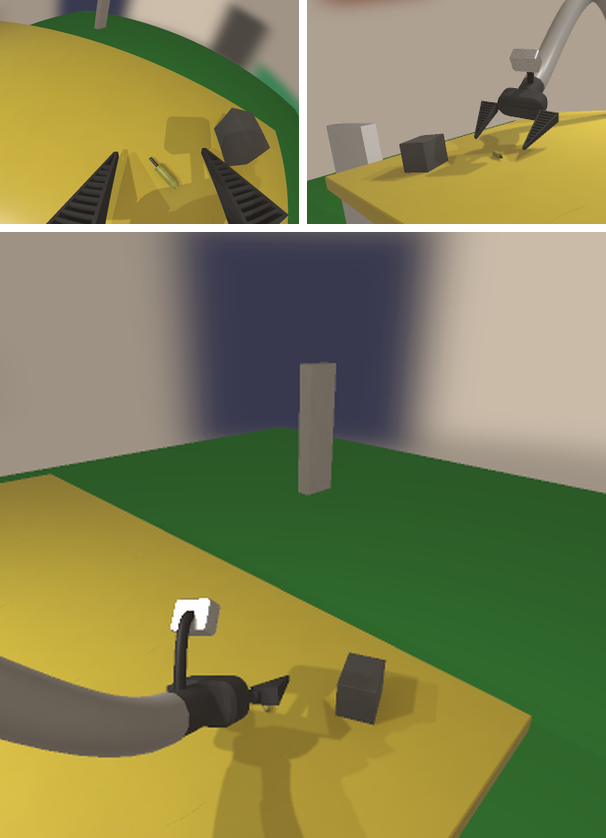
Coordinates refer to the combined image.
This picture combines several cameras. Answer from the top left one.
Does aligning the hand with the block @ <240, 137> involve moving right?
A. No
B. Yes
B. Yes
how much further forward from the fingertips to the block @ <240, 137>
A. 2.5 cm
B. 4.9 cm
A. 2.5 cm
